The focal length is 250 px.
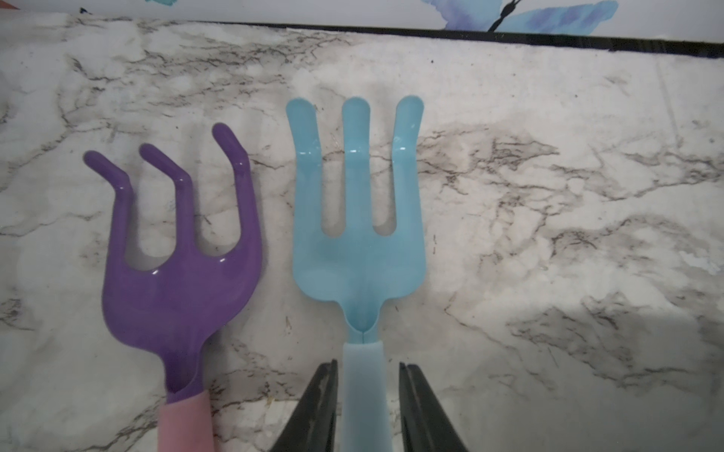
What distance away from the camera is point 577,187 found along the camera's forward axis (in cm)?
15.0

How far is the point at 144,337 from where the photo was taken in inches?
4.38

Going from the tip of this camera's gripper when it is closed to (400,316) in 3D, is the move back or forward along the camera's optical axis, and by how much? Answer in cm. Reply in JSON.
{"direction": "forward", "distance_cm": 3.2}

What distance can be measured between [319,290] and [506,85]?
0.549ft

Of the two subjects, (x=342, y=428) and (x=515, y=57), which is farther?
(x=515, y=57)

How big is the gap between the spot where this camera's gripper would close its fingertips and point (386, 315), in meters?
0.035

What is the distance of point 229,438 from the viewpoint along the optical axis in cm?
11.2

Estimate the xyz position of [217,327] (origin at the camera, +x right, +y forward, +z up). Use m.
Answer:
(-0.067, 0.114, -0.041)

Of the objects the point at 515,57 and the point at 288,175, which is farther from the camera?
the point at 515,57

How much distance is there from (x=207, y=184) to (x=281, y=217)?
0.044 metres

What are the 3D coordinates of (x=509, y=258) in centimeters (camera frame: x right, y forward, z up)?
(7.8, 13.8, -1.4)

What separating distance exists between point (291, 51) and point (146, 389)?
188mm

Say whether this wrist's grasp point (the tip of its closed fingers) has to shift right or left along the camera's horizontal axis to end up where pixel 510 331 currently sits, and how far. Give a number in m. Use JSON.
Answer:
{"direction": "right", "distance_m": 0.073}

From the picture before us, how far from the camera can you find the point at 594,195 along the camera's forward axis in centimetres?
14.9

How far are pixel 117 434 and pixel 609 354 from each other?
0.772ft

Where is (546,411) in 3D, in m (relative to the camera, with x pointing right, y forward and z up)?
(0.087, 0.122, -0.082)

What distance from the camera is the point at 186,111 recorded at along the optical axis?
0.481 ft

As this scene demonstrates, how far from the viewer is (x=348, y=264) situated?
0.417ft

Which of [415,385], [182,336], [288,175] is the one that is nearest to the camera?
[415,385]

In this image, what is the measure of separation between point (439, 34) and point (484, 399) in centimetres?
21.1

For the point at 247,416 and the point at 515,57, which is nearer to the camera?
the point at 247,416

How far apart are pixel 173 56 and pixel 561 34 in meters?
0.263

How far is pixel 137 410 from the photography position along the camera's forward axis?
112 mm

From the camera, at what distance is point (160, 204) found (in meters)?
0.133

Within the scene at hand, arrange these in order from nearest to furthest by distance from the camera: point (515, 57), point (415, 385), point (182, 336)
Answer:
point (415, 385) → point (182, 336) → point (515, 57)

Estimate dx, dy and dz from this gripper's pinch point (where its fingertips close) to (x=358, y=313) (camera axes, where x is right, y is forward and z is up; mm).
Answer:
(-4, 26, 13)

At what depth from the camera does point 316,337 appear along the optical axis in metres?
0.123
